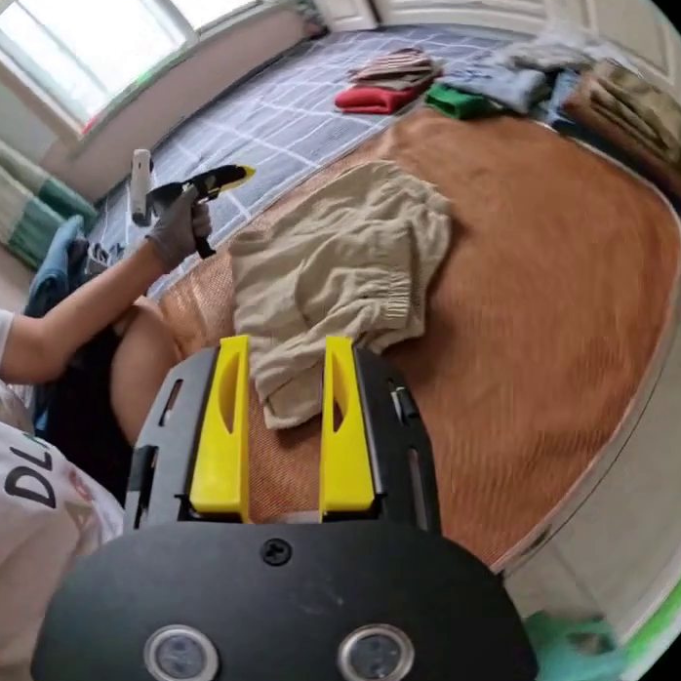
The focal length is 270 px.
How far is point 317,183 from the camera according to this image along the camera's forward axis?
499 millimetres

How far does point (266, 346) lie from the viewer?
13.54 inches

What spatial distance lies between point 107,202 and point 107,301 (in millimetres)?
1597

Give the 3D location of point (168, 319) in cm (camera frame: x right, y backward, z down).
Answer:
(-32.6, -45.3, -4.1)

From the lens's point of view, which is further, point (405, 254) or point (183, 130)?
point (183, 130)

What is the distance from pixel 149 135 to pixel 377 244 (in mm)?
1806

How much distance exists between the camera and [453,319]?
31.0cm

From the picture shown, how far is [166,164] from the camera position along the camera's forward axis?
964 millimetres

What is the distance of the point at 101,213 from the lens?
1.120 meters

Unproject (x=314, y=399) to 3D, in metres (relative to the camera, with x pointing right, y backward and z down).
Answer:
(-0.028, -0.302, 0.066)

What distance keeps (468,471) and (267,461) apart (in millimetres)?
222

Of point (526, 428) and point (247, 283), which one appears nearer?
point (526, 428)

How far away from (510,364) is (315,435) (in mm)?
229

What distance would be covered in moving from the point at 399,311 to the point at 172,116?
6.244ft

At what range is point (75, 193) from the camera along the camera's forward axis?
0.942 meters

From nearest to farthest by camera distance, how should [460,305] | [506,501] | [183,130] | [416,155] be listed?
1. [506,501]
2. [460,305]
3. [416,155]
4. [183,130]

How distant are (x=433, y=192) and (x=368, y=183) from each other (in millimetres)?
121

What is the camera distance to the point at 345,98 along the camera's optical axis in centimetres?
58.4

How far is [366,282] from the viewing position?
334mm

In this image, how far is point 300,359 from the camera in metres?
0.315

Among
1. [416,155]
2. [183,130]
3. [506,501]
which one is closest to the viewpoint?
[506,501]

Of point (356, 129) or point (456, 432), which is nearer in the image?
point (456, 432)

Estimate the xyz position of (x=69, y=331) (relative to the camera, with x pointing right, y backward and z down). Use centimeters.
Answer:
(-37.2, -25.8, -1.4)
